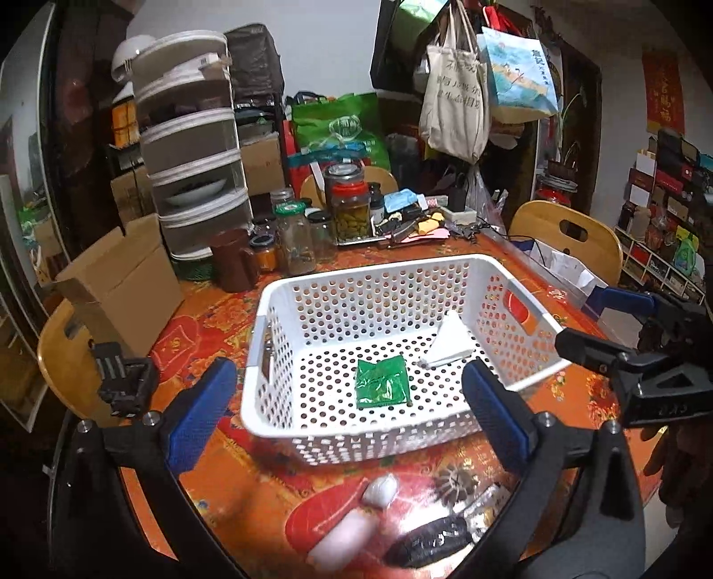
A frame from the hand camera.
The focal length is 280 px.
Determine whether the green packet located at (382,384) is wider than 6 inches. No
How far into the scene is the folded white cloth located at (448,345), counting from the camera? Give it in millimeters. 338 millimeters
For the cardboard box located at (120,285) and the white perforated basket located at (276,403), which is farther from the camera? The cardboard box
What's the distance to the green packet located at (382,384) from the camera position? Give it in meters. 0.313 meters
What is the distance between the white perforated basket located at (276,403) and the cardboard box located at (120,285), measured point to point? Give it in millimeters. 334 millimeters
